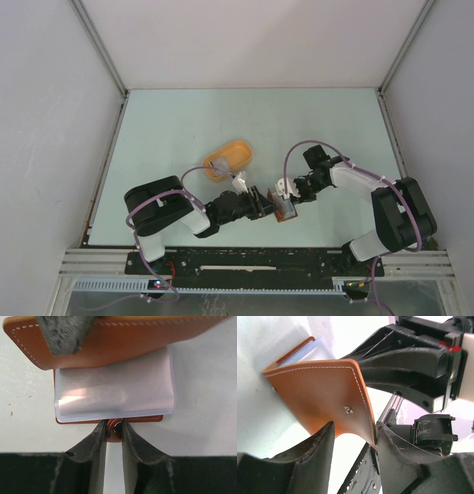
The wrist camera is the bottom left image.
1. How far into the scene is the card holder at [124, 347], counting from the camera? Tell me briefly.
Estimated at 8.9 cm.
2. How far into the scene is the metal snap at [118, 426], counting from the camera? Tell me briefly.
Estimated at 14.0 cm.
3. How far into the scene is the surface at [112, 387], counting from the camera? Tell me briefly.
Estimated at 12.3 cm.
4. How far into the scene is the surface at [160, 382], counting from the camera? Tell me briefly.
Estimated at 12.5 cm.
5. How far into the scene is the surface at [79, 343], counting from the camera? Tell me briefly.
Estimated at 6.8 cm.
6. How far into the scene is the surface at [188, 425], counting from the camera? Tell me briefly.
Estimated at 17.4 cm.
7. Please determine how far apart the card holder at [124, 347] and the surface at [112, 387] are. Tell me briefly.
About 3.9 cm apart.
